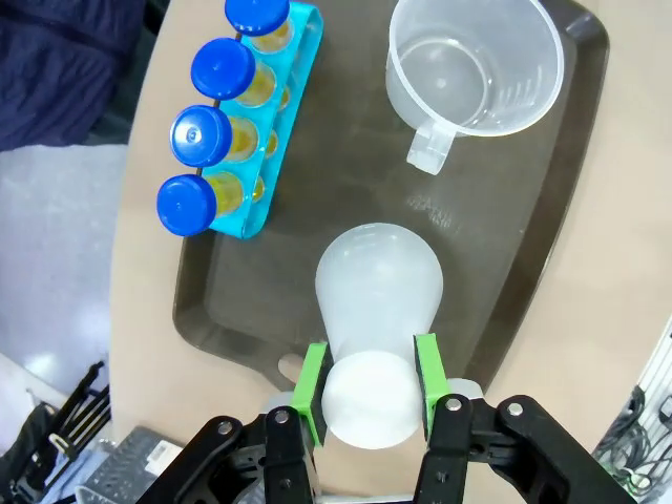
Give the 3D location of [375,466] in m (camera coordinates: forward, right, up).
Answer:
(0.382, 0.041, -0.233)

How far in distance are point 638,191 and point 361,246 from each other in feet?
0.950

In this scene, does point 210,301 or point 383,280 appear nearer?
point 383,280

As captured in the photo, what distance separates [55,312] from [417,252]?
184.7 cm

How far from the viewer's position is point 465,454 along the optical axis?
82 mm

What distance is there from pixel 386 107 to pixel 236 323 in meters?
0.229

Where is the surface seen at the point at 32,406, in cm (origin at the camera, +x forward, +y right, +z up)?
(162.4, -184.1, -89.3)

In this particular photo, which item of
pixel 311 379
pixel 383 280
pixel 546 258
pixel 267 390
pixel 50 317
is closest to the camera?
pixel 311 379

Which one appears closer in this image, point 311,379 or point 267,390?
point 311,379

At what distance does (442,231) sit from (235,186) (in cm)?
16.6

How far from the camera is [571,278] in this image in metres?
0.310

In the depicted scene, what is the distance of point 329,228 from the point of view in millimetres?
308

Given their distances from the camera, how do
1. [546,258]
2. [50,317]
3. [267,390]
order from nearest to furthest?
1. [546,258]
2. [267,390]
3. [50,317]

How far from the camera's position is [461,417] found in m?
0.095

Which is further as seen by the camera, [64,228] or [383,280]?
[64,228]

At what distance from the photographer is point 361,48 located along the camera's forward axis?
10.53 inches

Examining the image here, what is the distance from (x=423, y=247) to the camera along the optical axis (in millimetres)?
228

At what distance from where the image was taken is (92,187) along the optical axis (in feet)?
4.118

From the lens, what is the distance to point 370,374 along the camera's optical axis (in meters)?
0.123

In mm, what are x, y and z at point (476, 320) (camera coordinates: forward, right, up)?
(322, 123, -56)

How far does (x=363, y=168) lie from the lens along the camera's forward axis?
29.3 centimetres

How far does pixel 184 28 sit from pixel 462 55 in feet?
0.777

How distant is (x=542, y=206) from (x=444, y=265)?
97mm
